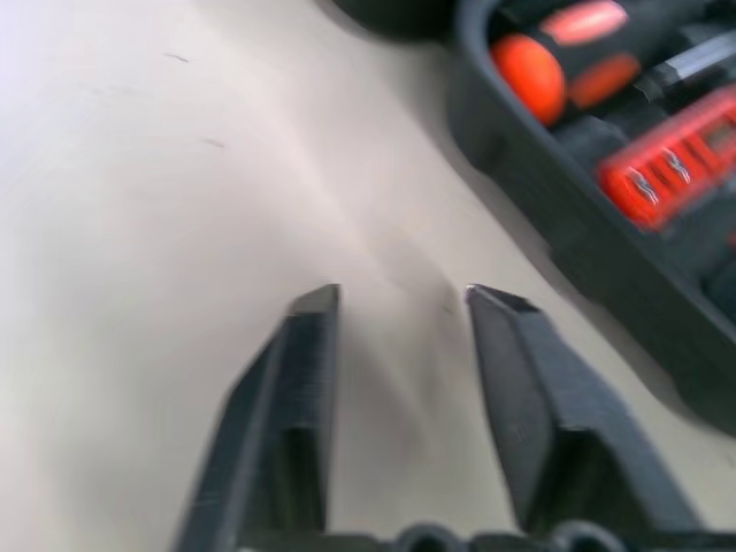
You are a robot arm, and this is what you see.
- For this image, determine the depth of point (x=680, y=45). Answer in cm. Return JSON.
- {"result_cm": 13.3}
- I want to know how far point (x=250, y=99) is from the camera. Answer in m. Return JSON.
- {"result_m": 0.124}
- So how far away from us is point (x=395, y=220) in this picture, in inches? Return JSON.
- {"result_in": 4.7}
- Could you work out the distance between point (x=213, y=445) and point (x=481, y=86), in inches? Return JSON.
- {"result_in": 3.8}
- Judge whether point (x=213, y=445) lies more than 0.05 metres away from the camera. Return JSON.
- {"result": true}
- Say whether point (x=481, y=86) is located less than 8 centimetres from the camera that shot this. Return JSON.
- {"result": false}
